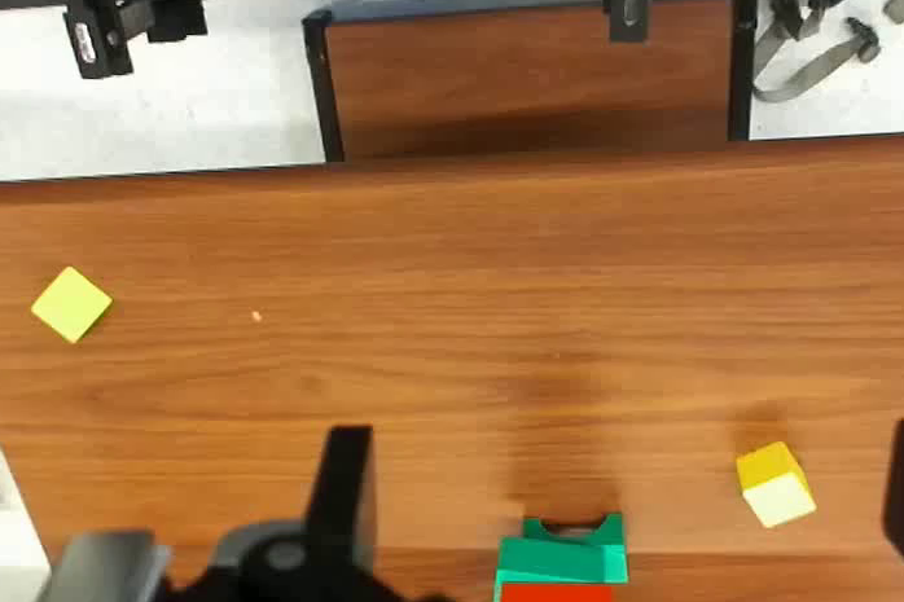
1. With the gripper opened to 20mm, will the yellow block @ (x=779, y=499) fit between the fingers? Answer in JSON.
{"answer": false}
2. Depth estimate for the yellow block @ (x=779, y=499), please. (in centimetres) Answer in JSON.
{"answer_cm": 51.8}
